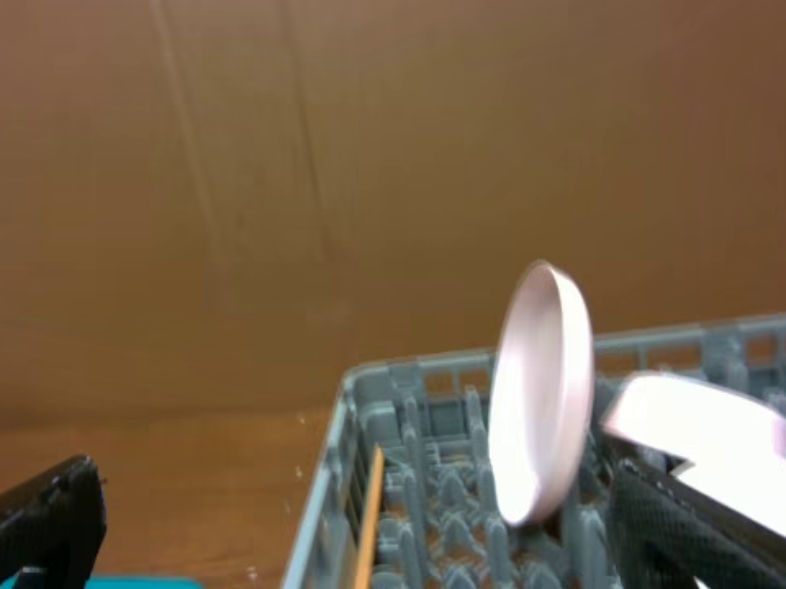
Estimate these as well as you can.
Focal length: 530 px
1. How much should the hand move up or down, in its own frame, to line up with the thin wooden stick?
Should be 263 millimetres down.
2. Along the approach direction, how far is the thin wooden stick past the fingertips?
Approx. 214 millimetres.
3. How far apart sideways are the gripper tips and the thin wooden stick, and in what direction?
Approximately 9 millimetres right.
